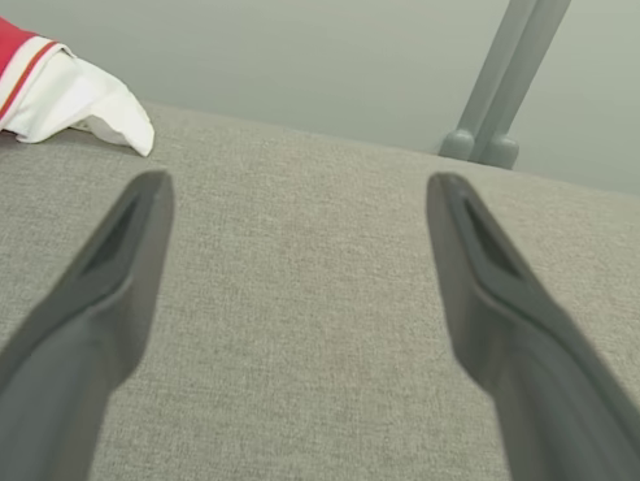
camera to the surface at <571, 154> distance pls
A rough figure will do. 31 in
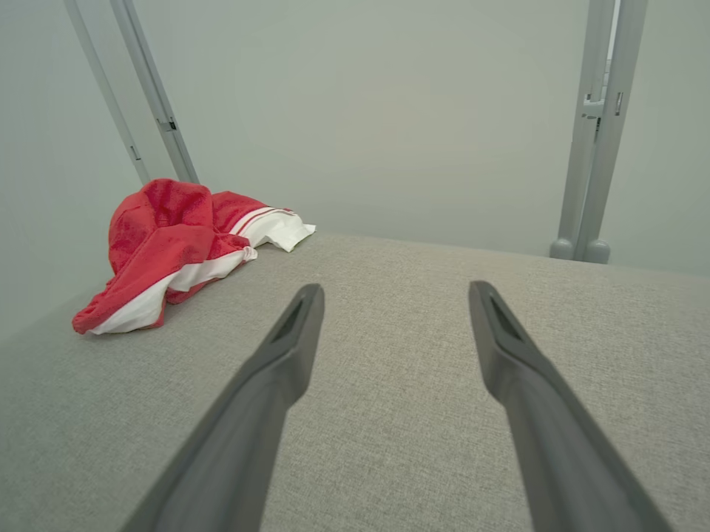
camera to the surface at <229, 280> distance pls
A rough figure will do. 17 in
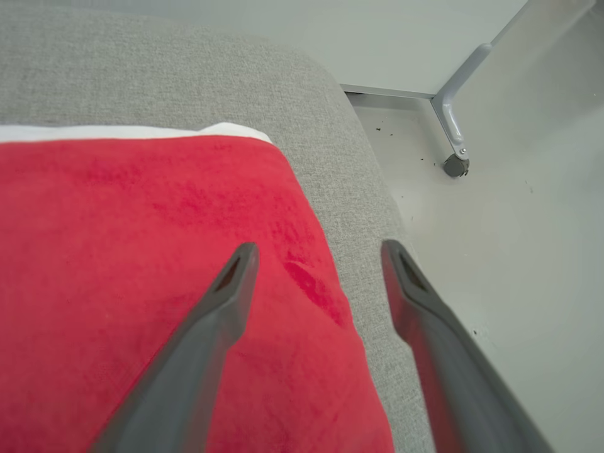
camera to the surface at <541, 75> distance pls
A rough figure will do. 47 in
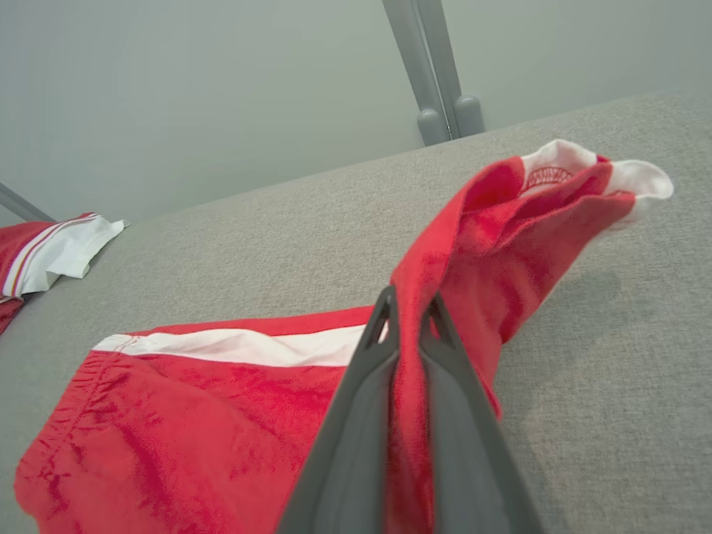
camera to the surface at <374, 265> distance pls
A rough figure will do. 9 in
